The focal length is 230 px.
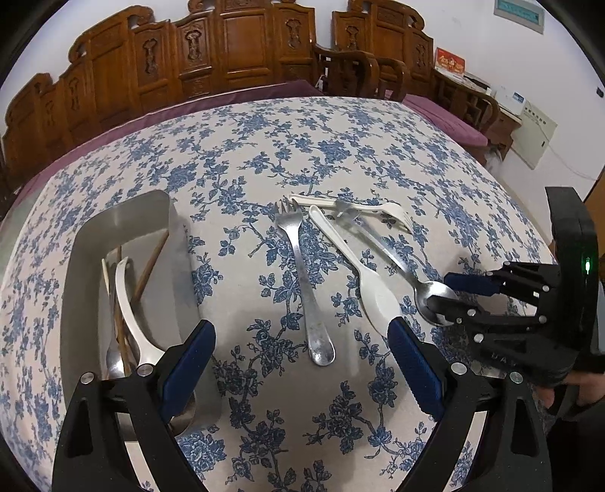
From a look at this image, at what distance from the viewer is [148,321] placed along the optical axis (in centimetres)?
16.8

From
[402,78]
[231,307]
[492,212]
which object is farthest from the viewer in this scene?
[402,78]

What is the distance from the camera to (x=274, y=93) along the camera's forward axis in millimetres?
797

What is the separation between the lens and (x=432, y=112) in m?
0.81

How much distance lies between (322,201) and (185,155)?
0.24m

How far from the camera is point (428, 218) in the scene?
0.848 ft

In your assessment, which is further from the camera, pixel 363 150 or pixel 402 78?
pixel 402 78

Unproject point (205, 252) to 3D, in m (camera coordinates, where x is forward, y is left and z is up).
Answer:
(0.214, 0.095, 0.005)

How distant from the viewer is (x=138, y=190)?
268mm

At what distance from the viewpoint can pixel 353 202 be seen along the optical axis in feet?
0.86

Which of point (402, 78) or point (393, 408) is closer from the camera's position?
point (393, 408)

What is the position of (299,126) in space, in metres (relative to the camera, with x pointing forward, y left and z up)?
(0.376, 0.005, 0.237)

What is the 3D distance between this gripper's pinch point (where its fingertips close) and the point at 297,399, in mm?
70

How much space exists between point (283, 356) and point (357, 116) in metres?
0.48

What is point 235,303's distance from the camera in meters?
0.19

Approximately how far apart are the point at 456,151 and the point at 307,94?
68.2cm

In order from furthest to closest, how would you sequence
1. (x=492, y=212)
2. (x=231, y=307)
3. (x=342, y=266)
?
(x=492, y=212) > (x=342, y=266) > (x=231, y=307)

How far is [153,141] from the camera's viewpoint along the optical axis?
35.6cm

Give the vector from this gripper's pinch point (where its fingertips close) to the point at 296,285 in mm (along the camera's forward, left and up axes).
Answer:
(69, 5, 11)

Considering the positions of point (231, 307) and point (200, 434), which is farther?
point (231, 307)

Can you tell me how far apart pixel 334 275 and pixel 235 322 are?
96 mm

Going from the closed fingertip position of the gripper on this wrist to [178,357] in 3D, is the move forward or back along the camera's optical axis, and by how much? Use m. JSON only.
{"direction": "back", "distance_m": 0.051}

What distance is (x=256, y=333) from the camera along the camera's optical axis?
174 millimetres

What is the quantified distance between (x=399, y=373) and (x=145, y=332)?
0.709 ft

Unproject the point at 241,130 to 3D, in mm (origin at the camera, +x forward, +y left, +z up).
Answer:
(365, 109, 230)

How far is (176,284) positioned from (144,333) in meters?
0.07

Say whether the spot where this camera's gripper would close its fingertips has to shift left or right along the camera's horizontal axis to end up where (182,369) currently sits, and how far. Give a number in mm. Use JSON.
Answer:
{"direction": "left", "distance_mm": 47}
